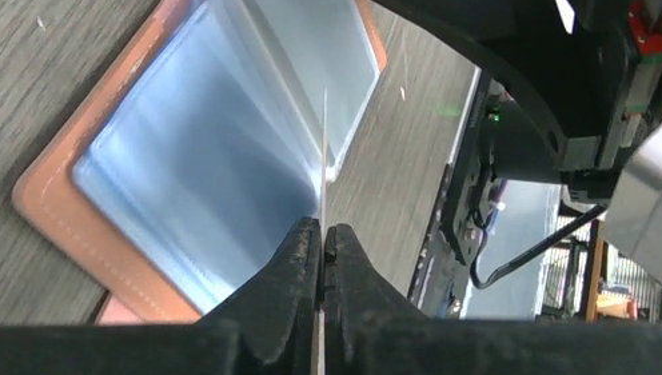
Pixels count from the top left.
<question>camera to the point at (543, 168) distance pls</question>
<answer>Roughly 42.6 centimetres.</answer>
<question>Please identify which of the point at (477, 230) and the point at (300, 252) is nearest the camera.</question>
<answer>The point at (300, 252).</answer>
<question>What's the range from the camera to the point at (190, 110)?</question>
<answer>Roughly 16.2 centimetres.</answer>
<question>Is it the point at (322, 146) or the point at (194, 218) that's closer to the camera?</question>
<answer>The point at (194, 218).</answer>
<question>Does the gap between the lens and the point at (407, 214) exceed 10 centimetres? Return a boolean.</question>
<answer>True</answer>
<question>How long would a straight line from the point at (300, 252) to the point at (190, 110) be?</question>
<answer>Roughly 7.0 centimetres.</answer>
